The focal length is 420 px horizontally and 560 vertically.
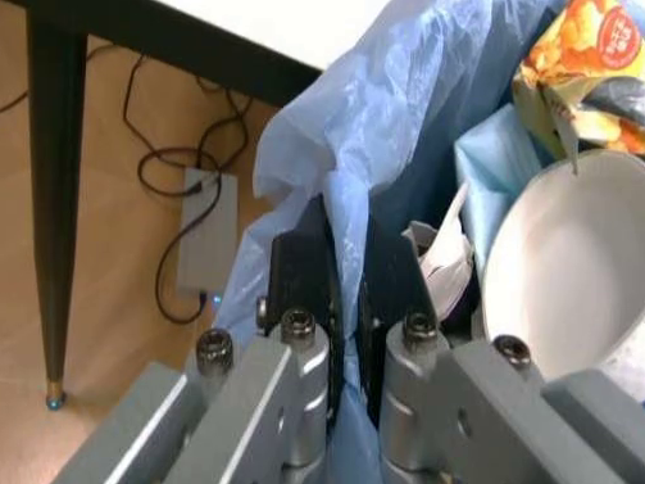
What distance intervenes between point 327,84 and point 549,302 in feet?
0.278

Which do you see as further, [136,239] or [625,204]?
[136,239]

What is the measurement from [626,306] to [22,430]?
0.936m

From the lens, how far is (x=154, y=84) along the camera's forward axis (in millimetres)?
1141

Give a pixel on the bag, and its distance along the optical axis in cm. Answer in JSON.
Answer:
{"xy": [407, 105], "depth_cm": 12.8}

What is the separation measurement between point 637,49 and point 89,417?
2.981ft

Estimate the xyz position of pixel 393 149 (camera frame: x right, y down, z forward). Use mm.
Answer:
(21, -21, 126)

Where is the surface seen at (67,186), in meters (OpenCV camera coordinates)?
(-0.281, -0.045, 0.441)

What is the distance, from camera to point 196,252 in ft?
3.161

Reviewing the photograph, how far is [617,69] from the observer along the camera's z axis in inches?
5.74

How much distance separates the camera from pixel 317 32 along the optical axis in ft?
0.846

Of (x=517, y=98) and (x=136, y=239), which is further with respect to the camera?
(x=136, y=239)

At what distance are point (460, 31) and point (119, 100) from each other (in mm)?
1133

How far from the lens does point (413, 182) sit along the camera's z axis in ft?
0.541

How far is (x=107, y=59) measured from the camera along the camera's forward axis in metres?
1.114

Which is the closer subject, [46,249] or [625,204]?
[625,204]

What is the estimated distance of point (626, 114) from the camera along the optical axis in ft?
0.430

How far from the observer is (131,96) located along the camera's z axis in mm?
1098
